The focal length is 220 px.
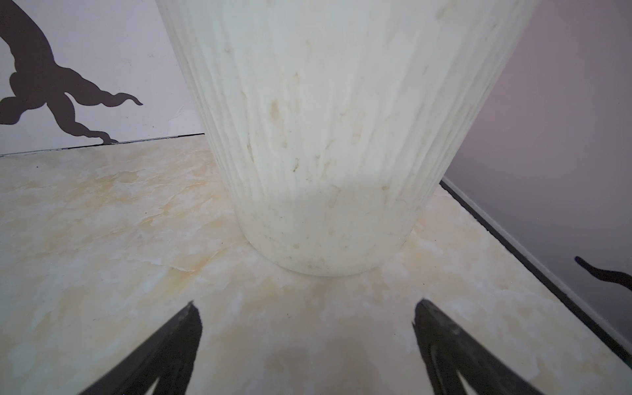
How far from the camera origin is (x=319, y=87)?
0.307 feet

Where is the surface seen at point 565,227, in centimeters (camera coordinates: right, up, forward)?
(28.6, -4.2, 24.4)

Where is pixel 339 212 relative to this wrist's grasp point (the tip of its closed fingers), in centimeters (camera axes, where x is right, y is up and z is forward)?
(2.2, 3.5, 5.1)

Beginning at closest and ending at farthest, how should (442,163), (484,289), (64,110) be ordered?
(442,163)
(484,289)
(64,110)

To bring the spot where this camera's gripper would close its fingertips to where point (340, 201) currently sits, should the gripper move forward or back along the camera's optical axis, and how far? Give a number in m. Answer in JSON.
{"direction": "forward", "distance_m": 0.044}

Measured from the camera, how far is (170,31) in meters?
0.118

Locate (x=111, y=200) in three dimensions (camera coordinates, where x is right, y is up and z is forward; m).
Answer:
(-0.249, -0.015, 0.282)

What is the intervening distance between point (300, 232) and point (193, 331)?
90 millimetres

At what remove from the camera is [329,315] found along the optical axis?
0.602ft

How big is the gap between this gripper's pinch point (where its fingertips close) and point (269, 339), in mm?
101

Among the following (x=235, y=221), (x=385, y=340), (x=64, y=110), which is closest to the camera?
(x=385, y=340)

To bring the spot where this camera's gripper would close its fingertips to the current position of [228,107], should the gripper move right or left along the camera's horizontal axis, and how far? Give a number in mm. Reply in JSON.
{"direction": "left", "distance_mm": 40}

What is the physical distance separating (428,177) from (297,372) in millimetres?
155

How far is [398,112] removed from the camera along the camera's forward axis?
3.98 inches

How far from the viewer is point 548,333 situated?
0.573 feet

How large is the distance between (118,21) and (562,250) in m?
0.659

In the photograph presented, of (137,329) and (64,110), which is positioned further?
(64,110)

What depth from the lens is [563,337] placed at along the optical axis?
0.568 feet

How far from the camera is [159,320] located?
0.180 meters

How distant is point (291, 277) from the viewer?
20.8 centimetres

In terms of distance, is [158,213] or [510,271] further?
[158,213]

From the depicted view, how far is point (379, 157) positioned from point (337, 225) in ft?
0.187

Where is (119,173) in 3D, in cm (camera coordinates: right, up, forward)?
(-27.2, 1.8, 32.2)

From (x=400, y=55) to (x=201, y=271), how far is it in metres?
0.223

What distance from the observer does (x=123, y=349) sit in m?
0.166

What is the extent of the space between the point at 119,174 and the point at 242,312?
11.02 inches
